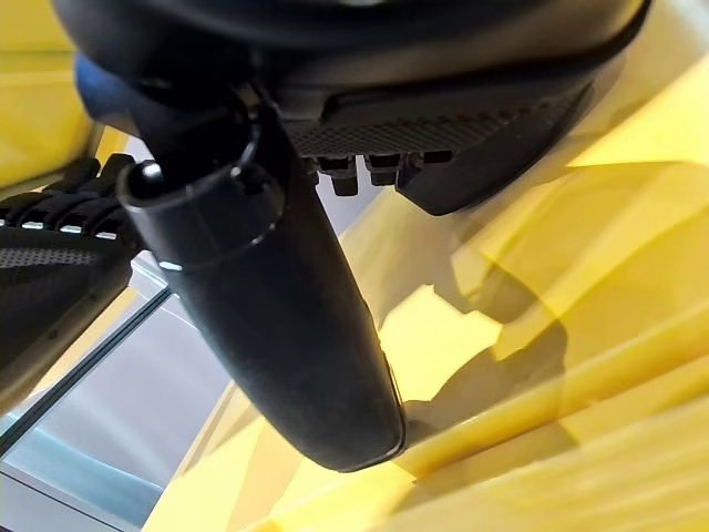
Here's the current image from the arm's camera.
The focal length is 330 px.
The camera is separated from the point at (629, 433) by 65 millimeters.
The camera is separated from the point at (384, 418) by 78 millimeters.
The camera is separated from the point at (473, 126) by 63 millimeters.
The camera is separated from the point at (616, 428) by 67 millimeters.
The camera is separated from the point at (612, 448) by 67 millimeters.
